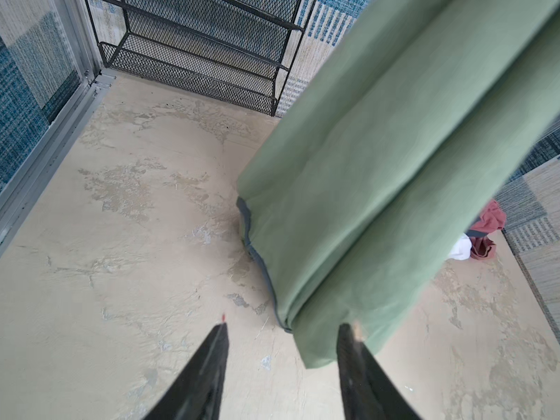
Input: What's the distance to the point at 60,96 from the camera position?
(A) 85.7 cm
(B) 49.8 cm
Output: B
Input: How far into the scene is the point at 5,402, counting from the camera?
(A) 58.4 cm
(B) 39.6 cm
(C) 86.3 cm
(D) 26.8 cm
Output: D
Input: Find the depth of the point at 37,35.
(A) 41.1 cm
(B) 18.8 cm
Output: A
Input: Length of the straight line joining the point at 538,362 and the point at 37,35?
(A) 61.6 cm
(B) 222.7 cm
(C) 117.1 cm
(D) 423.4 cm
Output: C
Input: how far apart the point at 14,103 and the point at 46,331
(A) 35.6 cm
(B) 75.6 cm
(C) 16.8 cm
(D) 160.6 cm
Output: A
